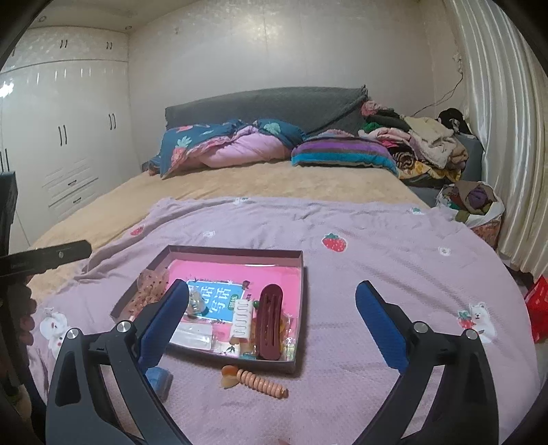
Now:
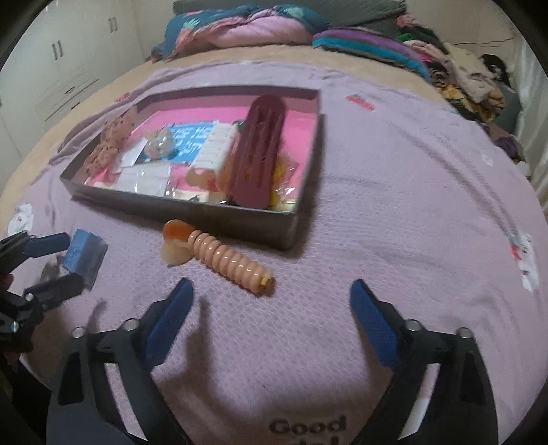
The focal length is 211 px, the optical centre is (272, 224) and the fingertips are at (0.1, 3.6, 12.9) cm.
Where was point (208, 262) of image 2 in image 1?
[251, 385]
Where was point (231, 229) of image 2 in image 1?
[259, 367]
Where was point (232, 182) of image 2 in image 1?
[258, 345]
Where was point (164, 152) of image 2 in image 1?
[198, 310]
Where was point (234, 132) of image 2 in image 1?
[251, 307]
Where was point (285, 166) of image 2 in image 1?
[285, 322]
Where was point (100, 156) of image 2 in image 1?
[142, 303]
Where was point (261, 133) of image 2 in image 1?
[269, 310]
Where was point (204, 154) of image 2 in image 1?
[237, 326]
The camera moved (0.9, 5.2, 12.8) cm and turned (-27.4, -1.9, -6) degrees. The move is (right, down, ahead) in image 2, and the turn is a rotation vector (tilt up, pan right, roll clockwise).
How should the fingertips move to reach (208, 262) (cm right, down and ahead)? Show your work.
Match in image 1: (251, 385)
Lens distortion: too large to triangulate
Estimated depth ≈ 12.9 cm
Right of the camera ≈ -4.1 cm
Down from the camera ≈ 2.4 cm
Offset = (right, down, depth) − fingertips = (-4.1, 2.4, 12.9) − (0.1, 3.6, 12.9) = (-4.2, -1.2, 0.0) cm
Between the fingers? maybe
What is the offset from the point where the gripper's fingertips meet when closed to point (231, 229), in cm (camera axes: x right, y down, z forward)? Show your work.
Match in image 1: (259, 367)
Lens distortion: too large to triangulate
Estimated depth ≈ 13.8 cm
Right of the camera = (x − centre x) × depth / focal length = (231 − 272) × 13.8 / 211 = -2.7 cm
Down from the camera = (y − centre y) × depth / focal length = (229 − 224) × 13.8 / 211 = 0.3 cm
Offset = (right, down, depth) − fingertips = (-2.7, 0.3, 13.8) − (0.1, 3.6, 12.9) = (-2.8, -3.3, 0.9) cm
Between the fingers? no
